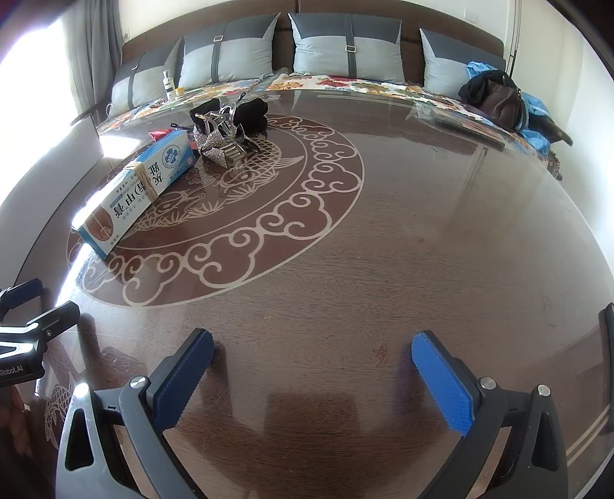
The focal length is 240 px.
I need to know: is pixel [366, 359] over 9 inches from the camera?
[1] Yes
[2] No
[2]
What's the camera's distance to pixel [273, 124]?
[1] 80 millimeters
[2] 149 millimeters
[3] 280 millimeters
[3]
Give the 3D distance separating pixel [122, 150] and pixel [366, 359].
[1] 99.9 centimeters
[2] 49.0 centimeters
[2]
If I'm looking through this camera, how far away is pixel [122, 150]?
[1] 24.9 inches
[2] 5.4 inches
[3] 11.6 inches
[3]
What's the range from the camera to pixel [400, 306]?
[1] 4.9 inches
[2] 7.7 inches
[1]
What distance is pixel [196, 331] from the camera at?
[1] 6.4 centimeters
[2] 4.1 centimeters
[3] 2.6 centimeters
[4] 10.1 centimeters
[4]
